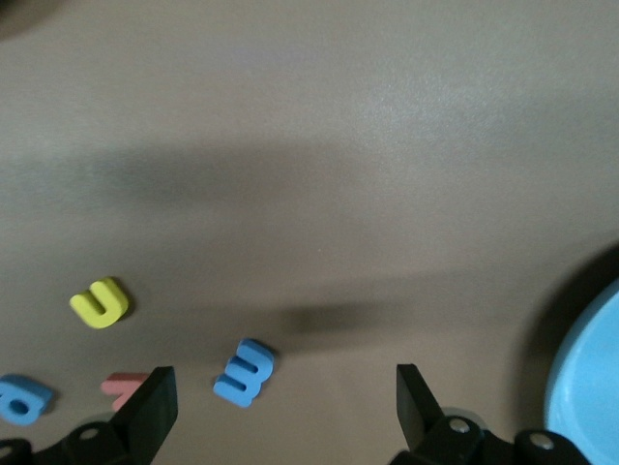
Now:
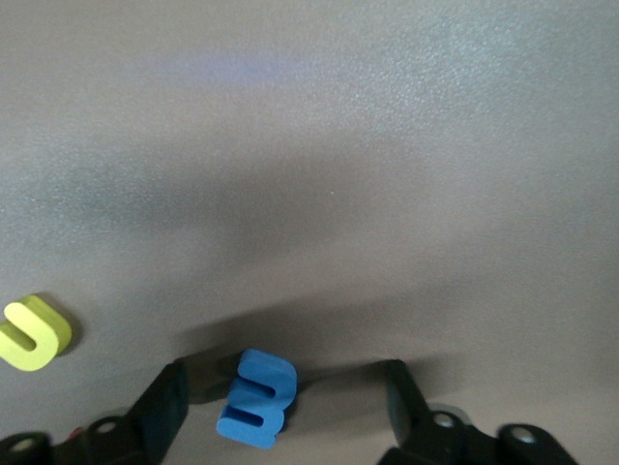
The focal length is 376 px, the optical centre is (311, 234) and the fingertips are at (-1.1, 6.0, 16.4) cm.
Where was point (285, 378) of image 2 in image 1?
[266, 361]
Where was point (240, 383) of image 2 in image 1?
[235, 360]
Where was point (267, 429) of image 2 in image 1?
[247, 394]
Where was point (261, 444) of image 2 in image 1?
[242, 403]
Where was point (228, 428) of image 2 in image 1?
[221, 389]
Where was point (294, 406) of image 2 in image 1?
[269, 381]
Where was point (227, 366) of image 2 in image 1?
[229, 347]
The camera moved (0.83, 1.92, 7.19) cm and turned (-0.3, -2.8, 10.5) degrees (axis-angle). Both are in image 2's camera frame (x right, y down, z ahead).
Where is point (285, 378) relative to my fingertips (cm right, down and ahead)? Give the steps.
Same point in image 1: (266, 361)
Lens distortion: small
With the camera's turn undone = (266, 361) rotated by (0.3, 2.8, -10.5) degrees = (308, 363)
Shift in x = 308 - 285 = 23 px
Pixels from centre = 308 - 311 = -3 px
Depth = (focal length × move right - pixels from centre × move ahead) / shift = (376 × 0.83 - (-3) × 7.19) / 23 = (312.08 - (-21.57)) / 23 = 333.65 / 23 = 14.5 cm
Right of the camera = (x - centre x) × depth / focal length = (285 - 311) × 14.5 / 376 = -1.0 cm
Down from the camera = (y - centre y) × depth / focal length = (378 - 234) × 14.5 / 376 = 5.6 cm
Offset = (right, down, depth) - fingertips = (-1.0, 5.6, 14.5) - (-1.1, 6.0, 16.4) = (0.1, -0.4, -1.9) cm
Between the fingers? yes
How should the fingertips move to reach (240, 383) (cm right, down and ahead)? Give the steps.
Same point in image 1: (235, 360)
Lens distortion: small
With the camera's turn undone = (235, 360) rotated by (0.3, 2.8, -10.5) degrees = (278, 367)
Shift in x = 278 - 240 = 38 px
Pixels from centre = 278 - 311 = -33 px
Depth = (focal length × move right - pixels from centre × move ahead) / shift = (376 × 0.83 - (-33) × 7.19) / 38 = (312.08 - (-237.27)) / 38 = 549.35 / 38 = 14.5 cm
Right of the camera = (x - centre x) × depth / focal length = (240 - 311) × 14.5 / 376 = -2.7 cm
Down from the camera = (y - centre y) × depth / focal length = (383 - 234) × 14.5 / 376 = 5.7 cm
Offset = (right, down, depth) - fingertips = (-2.7, 5.7, 14.5) - (-1.1, 6.0, 16.4) = (-1.6, -0.3, -1.9) cm
Between the fingers? yes
